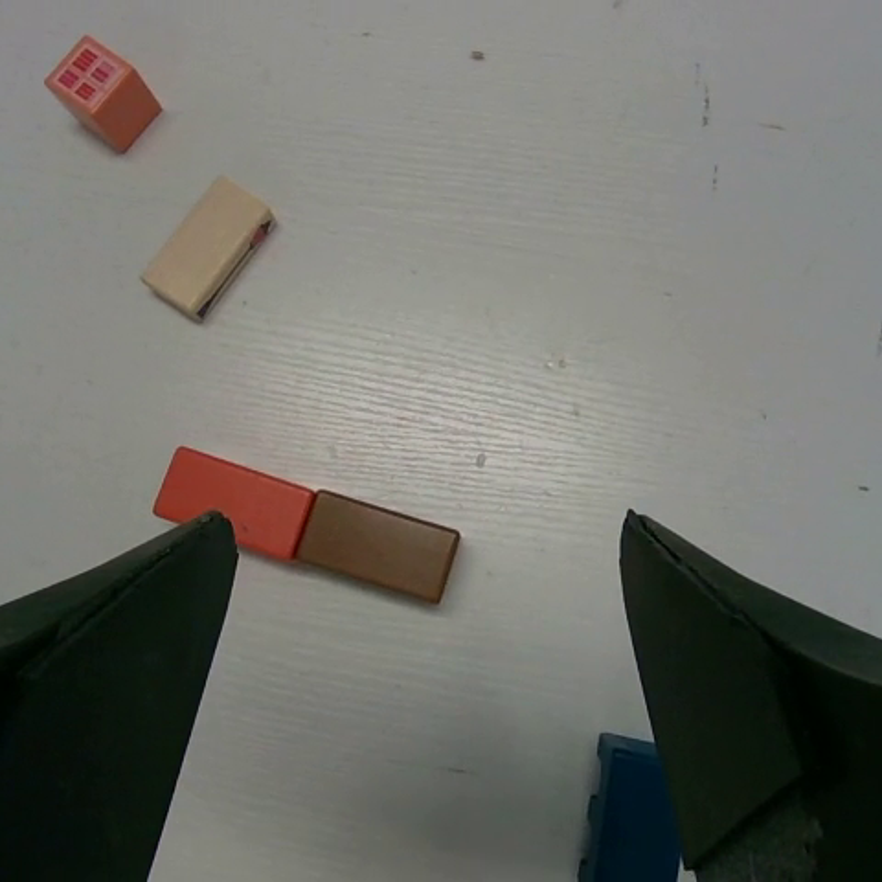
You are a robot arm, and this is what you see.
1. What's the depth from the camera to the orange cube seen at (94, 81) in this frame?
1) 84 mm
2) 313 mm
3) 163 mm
2
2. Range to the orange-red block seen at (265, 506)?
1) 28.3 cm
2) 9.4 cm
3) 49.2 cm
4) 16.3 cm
1
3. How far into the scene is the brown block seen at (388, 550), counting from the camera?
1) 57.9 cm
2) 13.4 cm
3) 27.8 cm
3
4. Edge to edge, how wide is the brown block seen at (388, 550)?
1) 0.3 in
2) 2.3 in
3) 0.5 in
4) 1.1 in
4
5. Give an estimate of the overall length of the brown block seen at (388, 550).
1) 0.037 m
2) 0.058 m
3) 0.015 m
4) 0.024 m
2
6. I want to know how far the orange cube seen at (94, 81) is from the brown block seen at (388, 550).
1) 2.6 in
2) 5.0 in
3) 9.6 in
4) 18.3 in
3
